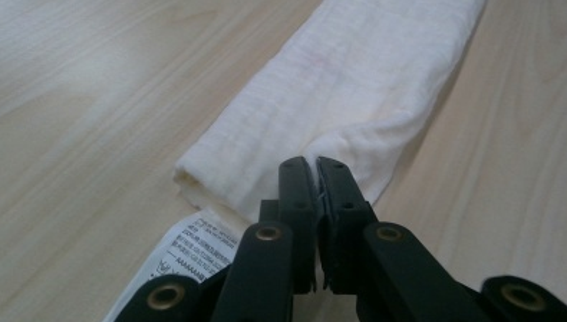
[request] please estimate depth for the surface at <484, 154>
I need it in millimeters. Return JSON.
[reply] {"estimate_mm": 133}
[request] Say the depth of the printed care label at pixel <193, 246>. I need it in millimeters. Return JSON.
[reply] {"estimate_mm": 90}
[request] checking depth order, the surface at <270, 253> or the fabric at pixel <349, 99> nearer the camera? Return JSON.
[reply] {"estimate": "surface at <270, 253>"}
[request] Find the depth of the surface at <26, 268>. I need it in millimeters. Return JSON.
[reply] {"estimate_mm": 104}
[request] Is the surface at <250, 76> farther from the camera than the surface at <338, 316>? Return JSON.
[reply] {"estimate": true}
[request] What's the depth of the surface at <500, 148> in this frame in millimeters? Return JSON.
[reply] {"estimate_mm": 135}
